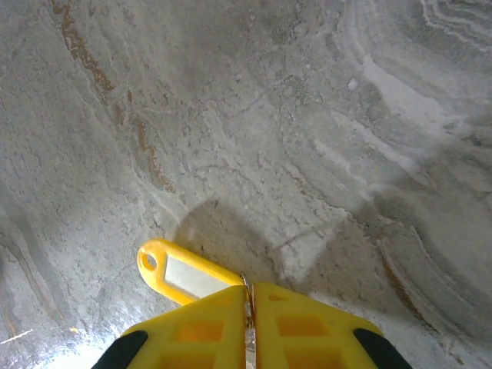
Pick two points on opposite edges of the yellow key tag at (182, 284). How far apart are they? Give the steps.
Physical size ≈ 2.0 cm
Opposite edges: (174, 302), (197, 255)
Size in the image = √((197 − 174)² + (302 − 255)²) = 52 px
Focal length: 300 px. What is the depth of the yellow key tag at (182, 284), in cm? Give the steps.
Distance from the camera = focal length × physical size / size in the image = 300 × 2.0 / 52 = 11.5 cm
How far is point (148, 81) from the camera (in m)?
0.12
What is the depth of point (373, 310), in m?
0.09
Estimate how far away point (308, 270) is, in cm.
9.4
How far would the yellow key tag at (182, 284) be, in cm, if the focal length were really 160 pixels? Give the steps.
Distance from the camera = focal length × physical size / size in the image = 160 × 2.0 / 52 = 6.2 cm
